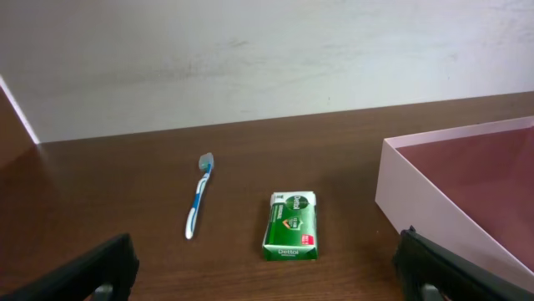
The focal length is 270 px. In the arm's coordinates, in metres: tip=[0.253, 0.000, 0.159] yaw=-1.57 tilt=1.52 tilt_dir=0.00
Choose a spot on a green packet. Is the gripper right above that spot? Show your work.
Green packet: at (289, 241)
Spot straight below the gripper: below the image
Error right in the image: about 0.010 m
Error up in the image: about 0.132 m
Image right, in the arm's axes = (cos(yaw), sin(yaw)) = (cos(-1.57), sin(-1.57)) = (0.001, -1.000)
Image up, in the arm's axes = (-sin(yaw), cos(yaw)) = (1.000, 0.001)
Move = error right * image right + error up * image up = 0.010 * (0.001, -1.000) + 0.132 * (1.000, 0.001) = (0.132, -0.010) m
Target = tip + move = (0.253, 0.000) + (0.132, -0.010) = (0.385, -0.010) m
Distance to move = sqrt(0.132^2 + (-0.010)^2) = 0.132 m
Lined up (within 0.02 m)? 0.132 >= 0.02, so no
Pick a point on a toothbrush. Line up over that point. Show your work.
Toothbrush: at (206, 163)
Spot straight below the gripper: below the image
Error right in the image: about -0.120 m
Error up in the image: about 0.327 m
Image right, in the arm's axes = (cos(yaw), sin(yaw)) = (cos(-1.57), sin(-1.57)) = (0.001, -1.000)
Image up, in the arm's axes = (-sin(yaw), cos(yaw)) = (1.000, 0.001)
Move = error right * image right + error up * image up = -0.120 * (0.001, -1.000) + 0.327 * (1.000, 0.001) = (0.327, 0.120) m
Target = tip + move = (0.253, 0.000) + (0.327, 0.120) = (0.580, 0.120) m
Distance to move = sqrt(0.327^2 + 0.120^2) = 0.348 m
Already lined up (within 0.02 m)? 0.348 >= 0.02, so no
